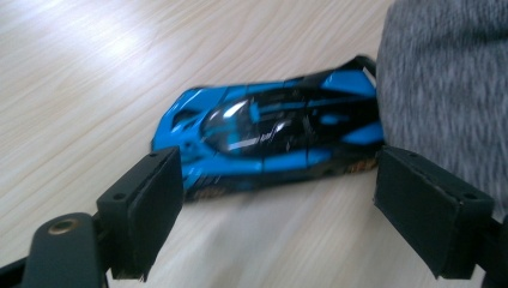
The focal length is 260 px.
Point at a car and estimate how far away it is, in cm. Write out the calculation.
Pixel: (265, 135)
Endpoints: (259, 83), (277, 183)
Size in the image = √((277 − 259)² + (183 − 83)²) = 102 px
True size ≈ 6.1 cm
Depth = focal length × true size / size in the image = 260 × 6.1 / 102 = 15.5 cm
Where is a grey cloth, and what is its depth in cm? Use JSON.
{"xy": [443, 55], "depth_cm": 11.4}
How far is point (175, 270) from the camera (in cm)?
13.6
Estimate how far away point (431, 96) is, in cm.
11.5
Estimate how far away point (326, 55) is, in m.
0.214
